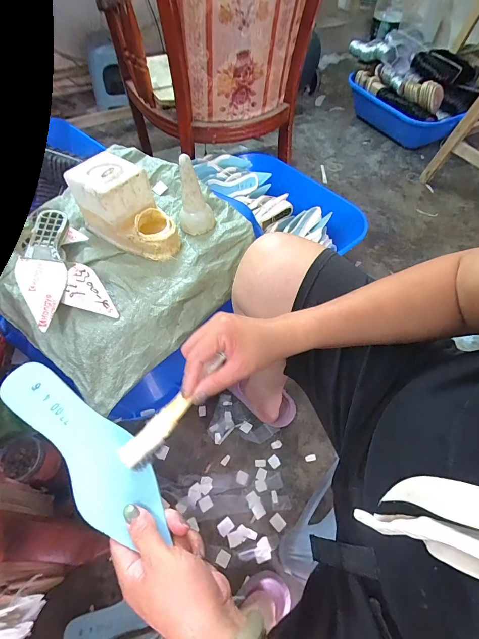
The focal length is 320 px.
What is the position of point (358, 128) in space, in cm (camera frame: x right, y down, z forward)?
(63.6, -102.0, 169.3)

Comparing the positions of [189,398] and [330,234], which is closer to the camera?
[189,398]

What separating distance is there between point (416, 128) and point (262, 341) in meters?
1.657

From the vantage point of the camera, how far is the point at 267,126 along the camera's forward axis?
1.106 meters

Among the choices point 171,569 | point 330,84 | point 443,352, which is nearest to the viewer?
point 171,569

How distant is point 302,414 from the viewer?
0.847m

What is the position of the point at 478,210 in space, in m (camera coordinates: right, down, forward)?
(1.053, -0.479, 1.393)

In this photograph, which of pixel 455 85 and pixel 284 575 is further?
pixel 455 85

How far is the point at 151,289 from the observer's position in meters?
0.556

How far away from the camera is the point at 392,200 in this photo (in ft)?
4.518

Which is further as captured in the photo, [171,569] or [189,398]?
[189,398]

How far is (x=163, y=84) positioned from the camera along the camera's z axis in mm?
1034

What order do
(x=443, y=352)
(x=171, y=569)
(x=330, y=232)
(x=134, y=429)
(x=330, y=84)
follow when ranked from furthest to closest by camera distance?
(x=330, y=84)
(x=330, y=232)
(x=134, y=429)
(x=443, y=352)
(x=171, y=569)

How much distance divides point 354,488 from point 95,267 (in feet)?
1.764

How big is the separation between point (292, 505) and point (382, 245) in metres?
0.939

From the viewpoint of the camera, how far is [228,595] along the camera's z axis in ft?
0.893

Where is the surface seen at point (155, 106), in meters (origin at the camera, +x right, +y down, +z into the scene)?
(-0.283, -0.714, 1.064)

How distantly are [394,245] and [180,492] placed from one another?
1.089m

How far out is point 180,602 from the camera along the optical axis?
0.245 metres

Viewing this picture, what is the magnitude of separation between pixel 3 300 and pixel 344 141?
169.3cm

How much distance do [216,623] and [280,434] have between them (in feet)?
1.932

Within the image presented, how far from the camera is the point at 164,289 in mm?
559

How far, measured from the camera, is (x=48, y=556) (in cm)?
48.1
